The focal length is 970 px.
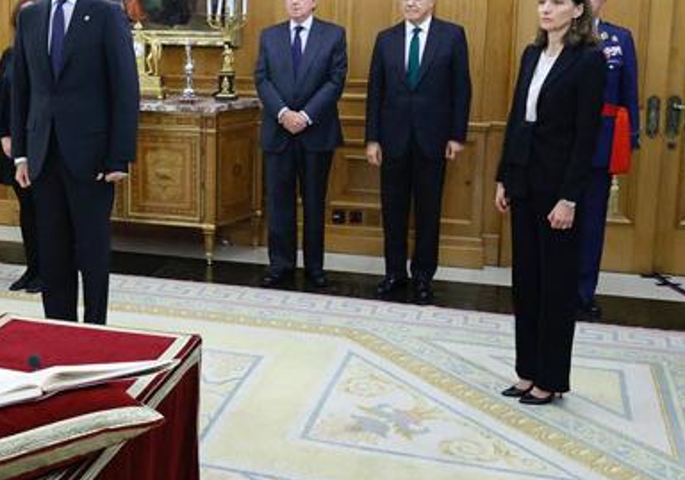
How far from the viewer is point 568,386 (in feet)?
12.6

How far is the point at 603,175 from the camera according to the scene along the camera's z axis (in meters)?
4.94

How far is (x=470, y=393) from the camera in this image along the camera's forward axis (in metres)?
3.97

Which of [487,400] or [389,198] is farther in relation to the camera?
[389,198]

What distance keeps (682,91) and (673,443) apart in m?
3.00

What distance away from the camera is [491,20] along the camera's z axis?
6.09 metres

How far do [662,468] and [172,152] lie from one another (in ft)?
12.0

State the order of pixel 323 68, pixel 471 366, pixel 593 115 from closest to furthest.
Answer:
pixel 593 115 → pixel 471 366 → pixel 323 68

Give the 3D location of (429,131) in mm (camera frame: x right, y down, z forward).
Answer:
(484, -615, 5496)

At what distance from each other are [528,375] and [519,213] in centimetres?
67

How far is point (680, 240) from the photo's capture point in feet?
20.2

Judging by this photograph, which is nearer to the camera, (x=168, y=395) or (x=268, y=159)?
(x=168, y=395)

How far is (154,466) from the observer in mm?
1938

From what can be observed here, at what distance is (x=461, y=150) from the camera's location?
19.9 ft

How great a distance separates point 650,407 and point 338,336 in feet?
4.67

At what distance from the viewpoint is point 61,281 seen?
3.94m

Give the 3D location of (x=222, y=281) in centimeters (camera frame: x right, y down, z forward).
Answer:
(-72, 24, 570)

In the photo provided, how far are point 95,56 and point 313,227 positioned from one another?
2.25m

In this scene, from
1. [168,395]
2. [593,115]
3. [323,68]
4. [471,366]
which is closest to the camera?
[168,395]

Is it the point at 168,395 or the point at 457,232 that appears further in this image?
the point at 457,232

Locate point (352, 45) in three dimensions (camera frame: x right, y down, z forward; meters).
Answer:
(0.06, -1.27, 6.32)

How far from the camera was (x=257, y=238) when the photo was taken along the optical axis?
6671 mm

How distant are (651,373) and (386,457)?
4.99ft
